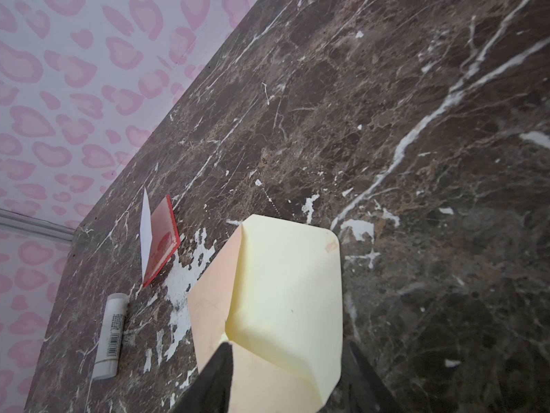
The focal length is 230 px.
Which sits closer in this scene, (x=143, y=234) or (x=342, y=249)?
(x=342, y=249)

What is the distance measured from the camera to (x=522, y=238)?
0.116 metres

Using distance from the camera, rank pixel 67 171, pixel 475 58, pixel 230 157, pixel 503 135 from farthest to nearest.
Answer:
pixel 67 171, pixel 230 157, pixel 475 58, pixel 503 135

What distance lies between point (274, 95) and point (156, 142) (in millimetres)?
359

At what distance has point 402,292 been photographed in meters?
0.142

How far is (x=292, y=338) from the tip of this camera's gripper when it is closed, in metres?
0.091

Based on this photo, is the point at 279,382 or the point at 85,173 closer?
the point at 279,382

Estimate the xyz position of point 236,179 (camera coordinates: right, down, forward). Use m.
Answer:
(-0.048, -0.032, 0.297)

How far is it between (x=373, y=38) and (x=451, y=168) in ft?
0.540

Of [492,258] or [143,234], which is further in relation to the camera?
[143,234]

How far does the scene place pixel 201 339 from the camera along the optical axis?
231 millimetres

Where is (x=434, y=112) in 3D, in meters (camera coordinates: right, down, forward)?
(0.121, -0.066, 0.169)

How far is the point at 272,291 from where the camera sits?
19.7 cm

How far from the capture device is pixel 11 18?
0.439 meters

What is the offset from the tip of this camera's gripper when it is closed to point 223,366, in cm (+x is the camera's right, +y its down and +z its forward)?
(-2.1, 0.1, -1.4)

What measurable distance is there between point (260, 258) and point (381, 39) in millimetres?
235

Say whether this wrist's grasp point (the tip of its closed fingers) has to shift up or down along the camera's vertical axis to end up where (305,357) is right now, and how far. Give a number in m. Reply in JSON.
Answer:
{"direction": "down", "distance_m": 0.049}

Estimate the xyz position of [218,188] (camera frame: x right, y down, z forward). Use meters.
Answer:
(-0.075, -0.022, 0.315)

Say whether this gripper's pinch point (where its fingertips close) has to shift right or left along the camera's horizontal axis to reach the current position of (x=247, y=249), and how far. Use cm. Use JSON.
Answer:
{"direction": "left", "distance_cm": 2.9}

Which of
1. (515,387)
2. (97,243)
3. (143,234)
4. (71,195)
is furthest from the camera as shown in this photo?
(71,195)

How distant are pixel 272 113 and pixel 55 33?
490 millimetres

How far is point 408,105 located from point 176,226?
12.54 inches

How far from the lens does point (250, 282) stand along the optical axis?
212 mm

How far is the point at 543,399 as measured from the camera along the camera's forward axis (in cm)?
9.5

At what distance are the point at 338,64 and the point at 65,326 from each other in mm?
656

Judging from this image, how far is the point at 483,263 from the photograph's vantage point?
0.123 metres

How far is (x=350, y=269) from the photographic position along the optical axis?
0.167 metres
